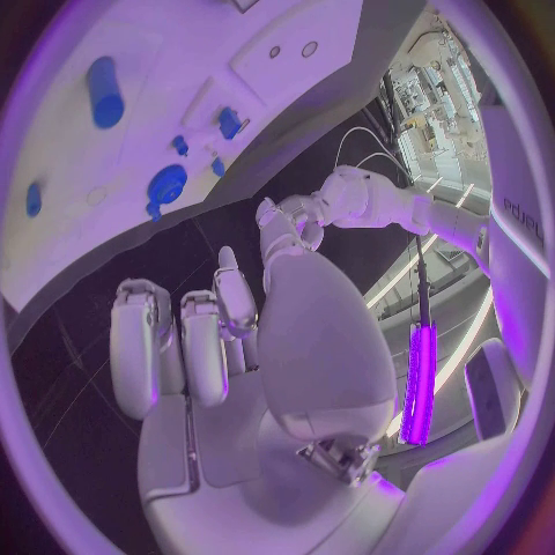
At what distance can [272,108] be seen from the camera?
187 millimetres

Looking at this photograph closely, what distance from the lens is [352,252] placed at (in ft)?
3.716

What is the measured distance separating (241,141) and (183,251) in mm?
643

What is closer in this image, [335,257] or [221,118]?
[221,118]

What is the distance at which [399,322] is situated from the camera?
241.6cm

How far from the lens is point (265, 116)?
0.662 ft

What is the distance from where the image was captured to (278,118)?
0.234 meters

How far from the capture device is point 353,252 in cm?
113.3

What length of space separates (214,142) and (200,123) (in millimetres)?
65

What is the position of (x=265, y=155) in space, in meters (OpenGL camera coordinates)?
(-0.019, 0.267, -0.376)

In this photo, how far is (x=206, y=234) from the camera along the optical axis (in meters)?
0.834

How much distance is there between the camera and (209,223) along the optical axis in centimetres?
84.4

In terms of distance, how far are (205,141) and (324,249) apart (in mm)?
1039

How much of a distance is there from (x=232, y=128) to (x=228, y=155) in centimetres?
13.0

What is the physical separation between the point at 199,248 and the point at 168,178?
0.702 meters

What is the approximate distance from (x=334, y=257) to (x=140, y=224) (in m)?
1.157

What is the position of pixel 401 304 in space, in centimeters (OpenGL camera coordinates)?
(270.9, -45.4, -258.6)

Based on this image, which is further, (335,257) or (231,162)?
(335,257)

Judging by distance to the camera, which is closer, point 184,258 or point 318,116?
point 318,116

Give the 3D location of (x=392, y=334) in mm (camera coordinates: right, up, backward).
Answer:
(2299, -876, -2388)

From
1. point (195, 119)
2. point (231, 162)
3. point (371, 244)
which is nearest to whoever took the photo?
point (195, 119)

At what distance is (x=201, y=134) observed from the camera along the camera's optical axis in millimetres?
154

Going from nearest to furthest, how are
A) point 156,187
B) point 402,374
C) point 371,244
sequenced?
point 156,187, point 371,244, point 402,374
